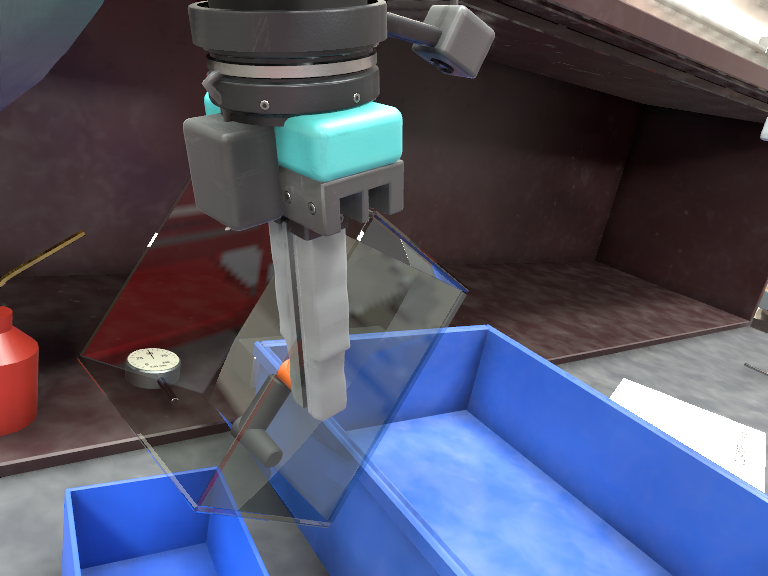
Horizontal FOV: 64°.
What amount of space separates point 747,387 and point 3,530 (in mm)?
1118

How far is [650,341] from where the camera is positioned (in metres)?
1.181

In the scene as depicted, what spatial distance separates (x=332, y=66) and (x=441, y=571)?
0.293 metres

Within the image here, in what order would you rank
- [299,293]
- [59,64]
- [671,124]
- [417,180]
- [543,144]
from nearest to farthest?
[299,293]
[59,64]
[417,180]
[543,144]
[671,124]

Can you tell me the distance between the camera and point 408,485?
0.608m

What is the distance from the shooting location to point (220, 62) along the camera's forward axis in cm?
20.6

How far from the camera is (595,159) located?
1614 millimetres

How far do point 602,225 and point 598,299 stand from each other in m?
0.439

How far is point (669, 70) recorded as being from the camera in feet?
2.908

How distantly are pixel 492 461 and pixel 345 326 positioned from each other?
0.463 meters

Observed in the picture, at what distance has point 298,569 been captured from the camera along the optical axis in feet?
1.591

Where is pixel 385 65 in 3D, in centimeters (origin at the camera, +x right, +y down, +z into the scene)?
(0.3, -40.8, 111.8)

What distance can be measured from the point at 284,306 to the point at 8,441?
15.99 inches

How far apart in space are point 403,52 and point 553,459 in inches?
31.17

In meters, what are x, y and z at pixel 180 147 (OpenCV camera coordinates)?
(-0.317, -0.219, 0.949)

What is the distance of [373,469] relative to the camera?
1.409 ft

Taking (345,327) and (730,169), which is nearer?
(345,327)

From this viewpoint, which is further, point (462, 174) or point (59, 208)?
point (462, 174)

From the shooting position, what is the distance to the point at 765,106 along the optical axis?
1.112 m

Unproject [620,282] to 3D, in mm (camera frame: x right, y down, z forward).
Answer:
(618, -14, 1594)

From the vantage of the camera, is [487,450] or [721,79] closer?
[487,450]

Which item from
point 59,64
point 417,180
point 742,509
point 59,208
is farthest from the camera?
point 417,180

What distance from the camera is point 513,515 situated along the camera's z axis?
1.956 feet
